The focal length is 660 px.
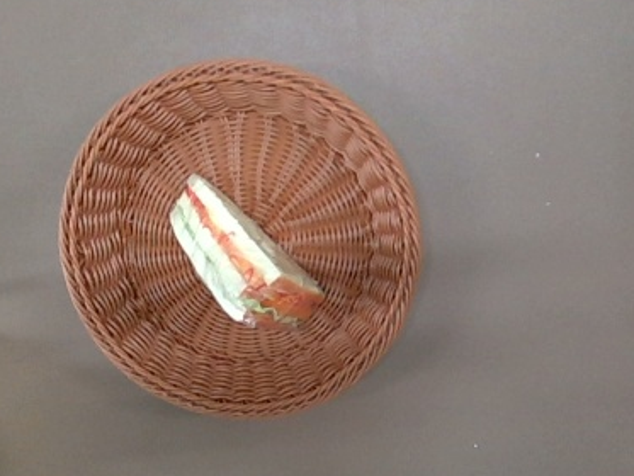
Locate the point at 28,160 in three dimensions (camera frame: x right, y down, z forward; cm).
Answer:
(-25.1, -6.6, 58.1)

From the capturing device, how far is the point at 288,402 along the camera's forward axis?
21.68 inches

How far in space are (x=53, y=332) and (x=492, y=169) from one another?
422 millimetres

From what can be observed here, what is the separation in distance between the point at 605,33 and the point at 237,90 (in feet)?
0.99

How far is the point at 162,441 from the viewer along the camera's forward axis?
622 mm

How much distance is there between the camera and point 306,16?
556 millimetres

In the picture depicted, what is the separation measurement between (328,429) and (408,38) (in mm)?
355

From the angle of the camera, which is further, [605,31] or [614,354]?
[614,354]

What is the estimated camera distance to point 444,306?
593 millimetres

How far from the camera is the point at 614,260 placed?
1.911ft

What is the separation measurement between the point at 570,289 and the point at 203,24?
389 mm

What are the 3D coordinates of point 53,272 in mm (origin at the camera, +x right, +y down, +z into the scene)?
(-239, 32, 597)

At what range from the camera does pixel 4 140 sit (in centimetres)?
57.9

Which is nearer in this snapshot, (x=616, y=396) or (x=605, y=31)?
(x=605, y=31)

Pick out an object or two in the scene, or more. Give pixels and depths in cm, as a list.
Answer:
- sandwich (243, 254): 48.2 cm
- round reddish-brown basket (124, 318): 56.9 cm

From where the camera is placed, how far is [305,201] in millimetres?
568

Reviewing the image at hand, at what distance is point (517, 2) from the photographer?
0.55 m
